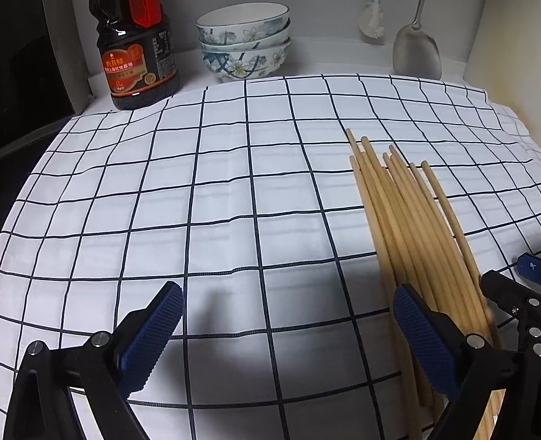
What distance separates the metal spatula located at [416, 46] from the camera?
It's roughly 0.276 meters from the lens.
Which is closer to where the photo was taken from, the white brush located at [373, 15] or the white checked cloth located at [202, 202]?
The white checked cloth is nearer the lens.
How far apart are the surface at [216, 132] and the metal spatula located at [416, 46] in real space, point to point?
0.307 meters
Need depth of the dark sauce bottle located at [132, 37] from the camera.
It's about 0.216 meters away.
